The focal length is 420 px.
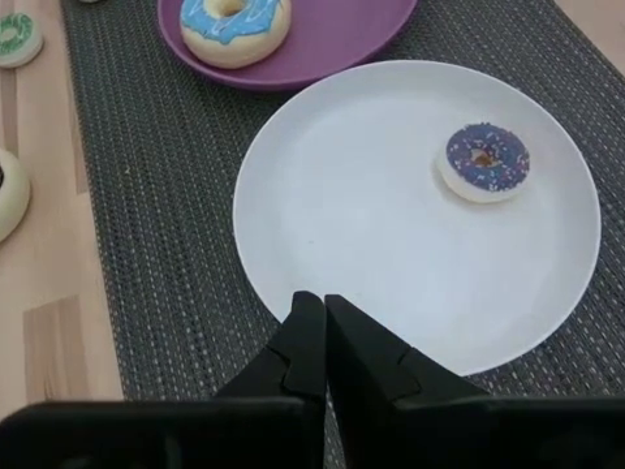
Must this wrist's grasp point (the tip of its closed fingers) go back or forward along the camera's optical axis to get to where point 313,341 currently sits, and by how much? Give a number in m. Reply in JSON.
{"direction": "back", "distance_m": 0.032}

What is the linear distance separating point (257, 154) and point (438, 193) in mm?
112

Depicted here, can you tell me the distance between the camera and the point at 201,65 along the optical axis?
1.017 feet

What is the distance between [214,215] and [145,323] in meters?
0.080

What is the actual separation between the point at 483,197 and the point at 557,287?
5.9 centimetres

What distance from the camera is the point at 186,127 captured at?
0.305 metres

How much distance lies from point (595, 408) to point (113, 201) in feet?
0.979

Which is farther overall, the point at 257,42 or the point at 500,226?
the point at 257,42

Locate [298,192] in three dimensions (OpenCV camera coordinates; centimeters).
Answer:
(-0.9, -2.6, 26.8)

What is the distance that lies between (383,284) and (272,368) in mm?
182

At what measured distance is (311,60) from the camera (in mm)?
306

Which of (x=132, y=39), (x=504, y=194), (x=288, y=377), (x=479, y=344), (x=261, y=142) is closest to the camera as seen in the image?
(x=288, y=377)

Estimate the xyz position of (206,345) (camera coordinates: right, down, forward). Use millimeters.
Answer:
(-61, 64, 240)

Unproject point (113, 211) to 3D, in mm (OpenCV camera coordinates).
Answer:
(-136, -16, 282)

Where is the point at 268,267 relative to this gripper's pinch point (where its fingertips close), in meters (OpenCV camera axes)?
(-0.028, -0.001, 0.130)

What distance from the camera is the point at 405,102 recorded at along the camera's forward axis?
0.925 feet

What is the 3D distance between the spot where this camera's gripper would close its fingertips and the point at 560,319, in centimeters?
15.1

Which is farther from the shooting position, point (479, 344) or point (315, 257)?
point (315, 257)

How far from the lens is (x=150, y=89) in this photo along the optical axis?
1.060 feet

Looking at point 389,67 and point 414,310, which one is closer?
point 414,310

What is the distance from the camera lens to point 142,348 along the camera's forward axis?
0.796ft

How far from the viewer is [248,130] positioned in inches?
11.75

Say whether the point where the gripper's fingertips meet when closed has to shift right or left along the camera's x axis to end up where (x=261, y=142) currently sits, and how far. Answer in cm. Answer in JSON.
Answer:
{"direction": "left", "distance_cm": 3.5}

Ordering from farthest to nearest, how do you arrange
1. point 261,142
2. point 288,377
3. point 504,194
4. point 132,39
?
point 132,39 > point 261,142 > point 504,194 > point 288,377

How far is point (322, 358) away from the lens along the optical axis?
2.80 inches

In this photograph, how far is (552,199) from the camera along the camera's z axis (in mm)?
245

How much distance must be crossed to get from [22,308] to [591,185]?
0.342 meters
